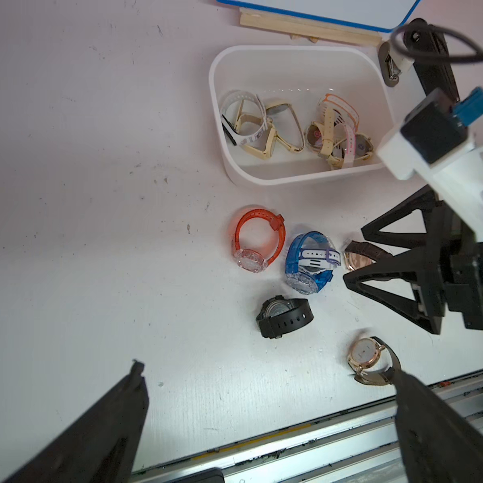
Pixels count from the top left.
What planar nudge makes the fingers point straight at the storage box at (275, 180)? I need it in centimeters. Format: JSON Positive means right and up.
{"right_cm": 1.1, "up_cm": 0.2}
How far ahead of the fingertips is the storage box at (275, 180), measured along the gripper's pointing direction? I need it in centimeters. Format: JSON
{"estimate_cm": 24.4}
how far ahead along the gripper direction is the blue watch at (308, 262)
I need it in centimeters. Format: JSON
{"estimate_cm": 22.3}
hand lined up w/ the blue watch at (308, 262) to within 5 cm? Format: JSON
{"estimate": false}
